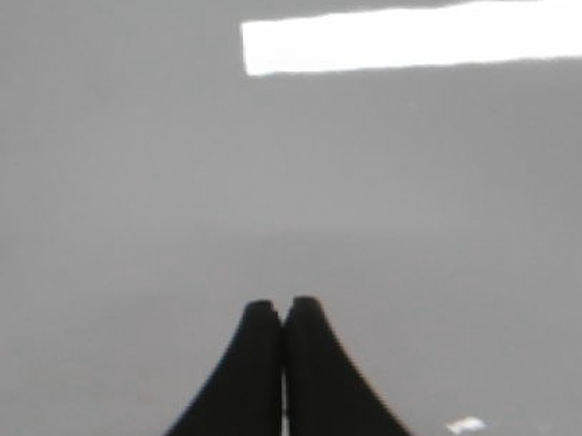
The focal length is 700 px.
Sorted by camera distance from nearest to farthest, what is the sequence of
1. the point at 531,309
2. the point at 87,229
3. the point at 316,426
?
the point at 316,426 → the point at 531,309 → the point at 87,229

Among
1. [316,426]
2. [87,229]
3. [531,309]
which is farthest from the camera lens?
[87,229]

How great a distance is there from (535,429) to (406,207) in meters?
0.068

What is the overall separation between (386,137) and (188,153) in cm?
6.3

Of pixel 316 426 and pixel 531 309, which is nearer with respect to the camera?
pixel 316 426

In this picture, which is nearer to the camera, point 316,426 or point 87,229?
point 316,426

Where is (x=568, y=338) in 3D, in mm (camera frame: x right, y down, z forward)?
(74, 32, 193)

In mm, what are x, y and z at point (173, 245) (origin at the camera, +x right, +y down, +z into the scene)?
(-36, 8, 217)

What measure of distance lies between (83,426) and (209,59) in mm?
119

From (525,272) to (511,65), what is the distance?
0.199 feet

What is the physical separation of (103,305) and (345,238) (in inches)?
3.06

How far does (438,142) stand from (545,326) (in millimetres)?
59

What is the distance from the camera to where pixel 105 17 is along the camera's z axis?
237mm

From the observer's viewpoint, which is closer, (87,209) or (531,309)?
(531,309)

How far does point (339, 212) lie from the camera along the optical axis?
0.209 metres

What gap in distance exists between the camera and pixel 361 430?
78 mm

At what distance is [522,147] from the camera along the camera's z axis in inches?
7.95

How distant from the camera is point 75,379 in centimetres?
21.7

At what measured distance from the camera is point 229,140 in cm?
21.9

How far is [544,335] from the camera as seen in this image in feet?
0.639

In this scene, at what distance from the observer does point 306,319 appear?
10.5 centimetres

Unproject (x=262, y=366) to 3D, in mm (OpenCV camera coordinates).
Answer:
(-4, 19, 91)

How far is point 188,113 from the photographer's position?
8.81 inches
